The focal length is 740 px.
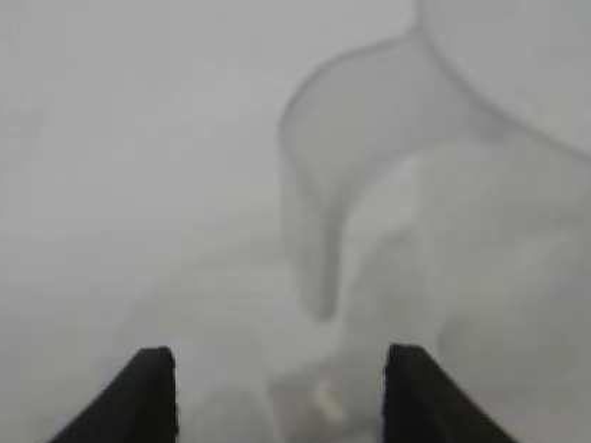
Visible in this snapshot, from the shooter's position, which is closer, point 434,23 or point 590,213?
point 590,213

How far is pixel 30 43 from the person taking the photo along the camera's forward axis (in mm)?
223

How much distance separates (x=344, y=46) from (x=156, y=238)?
3.32 inches

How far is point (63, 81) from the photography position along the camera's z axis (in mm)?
208

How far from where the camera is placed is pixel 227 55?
21.3 cm

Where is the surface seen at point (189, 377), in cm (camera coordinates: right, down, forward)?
(-2.0, 3.0, 14.0)

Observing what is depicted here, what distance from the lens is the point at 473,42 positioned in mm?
211

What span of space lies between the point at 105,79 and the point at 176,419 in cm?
11.7

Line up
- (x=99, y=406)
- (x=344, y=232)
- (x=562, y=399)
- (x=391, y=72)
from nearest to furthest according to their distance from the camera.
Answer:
(x=99, y=406) < (x=562, y=399) < (x=344, y=232) < (x=391, y=72)

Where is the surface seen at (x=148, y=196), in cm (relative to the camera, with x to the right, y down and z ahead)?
(-3.5, -0.6, 17.5)

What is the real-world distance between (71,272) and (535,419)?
0.321 feet

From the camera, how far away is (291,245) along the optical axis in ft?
0.53

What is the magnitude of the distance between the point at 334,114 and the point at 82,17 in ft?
0.30

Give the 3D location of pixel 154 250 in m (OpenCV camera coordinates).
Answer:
(-0.031, 0.006, 0.163)

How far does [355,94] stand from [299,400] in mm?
92

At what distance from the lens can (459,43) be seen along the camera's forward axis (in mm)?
210

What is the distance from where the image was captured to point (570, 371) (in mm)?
137

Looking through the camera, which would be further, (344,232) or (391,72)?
(391,72)

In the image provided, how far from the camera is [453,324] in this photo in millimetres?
145

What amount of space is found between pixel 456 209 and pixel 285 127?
1.96 inches

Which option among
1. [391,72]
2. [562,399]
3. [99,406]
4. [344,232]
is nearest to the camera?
[99,406]

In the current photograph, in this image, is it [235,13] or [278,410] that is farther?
[235,13]

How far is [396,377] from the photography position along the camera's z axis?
0.11 metres
